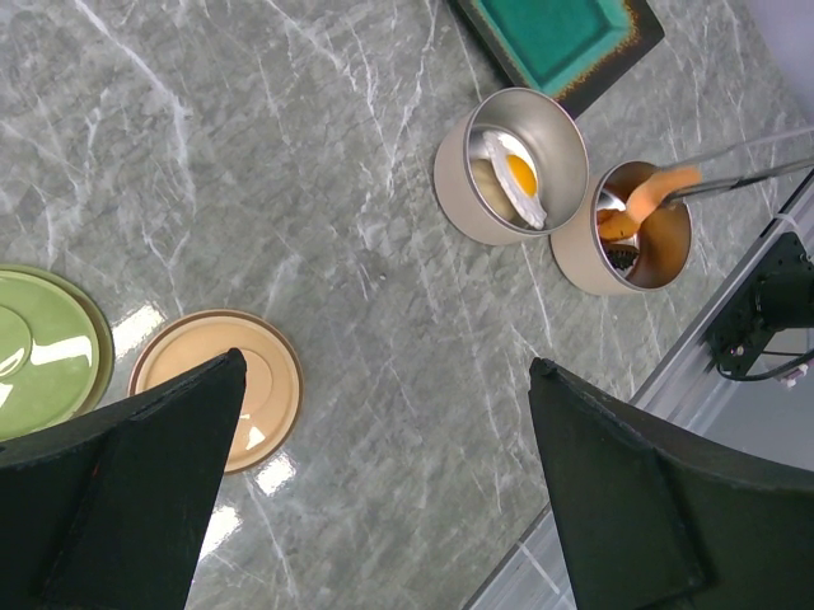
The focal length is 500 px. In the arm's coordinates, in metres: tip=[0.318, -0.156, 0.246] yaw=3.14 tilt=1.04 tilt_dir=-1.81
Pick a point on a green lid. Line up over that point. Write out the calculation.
Green lid: at (48, 342)
Where the gripper would land: (280, 363)
Offset right in the image: about -0.141 m
Offset up in the image: about 0.012 m
Image right, in the arm's axes = (cos(yaw), sin(yaw)) = (cos(3.14), sin(3.14)) = (-1.000, 0.002)
Image up, in the arm's axes = (-sin(yaw), cos(yaw)) = (-0.002, -1.000)
Move = offset right * image right + offset up * image up = -0.141 * (-1.000, 0.002) + 0.012 * (-0.002, -1.000) = (0.141, -0.012) m
Goal = tip + move = (0.318, -0.156) + (0.141, -0.012) = (0.459, -0.168) m
Length of the move = sqrt(0.141^2 + (-0.012)^2) = 0.142 m
Lined up already (within 0.02 m)? 0.142 >= 0.02, so no
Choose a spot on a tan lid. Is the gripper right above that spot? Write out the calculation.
Tan lid: at (201, 336)
Where the gripper would land: (280, 363)
Offset right in the image: about -0.054 m
Offset up in the image: about 0.018 m
Image right, in the arm's axes = (cos(yaw), sin(yaw)) = (cos(3.14), sin(3.14)) = (-1.000, 0.002)
Image up, in the arm's axes = (-sin(yaw), cos(yaw)) = (-0.002, -1.000)
Move = offset right * image right + offset up * image up = -0.054 * (-1.000, 0.002) + 0.018 * (-0.002, -1.000) = (0.054, -0.018) m
Goal = tip + move = (0.318, -0.156) + (0.054, -0.018) = (0.372, -0.174) m
Length of the move = sqrt(0.054^2 + (-0.018)^2) = 0.057 m
Lined up (within 0.02 m)? 0.057 >= 0.02, so no
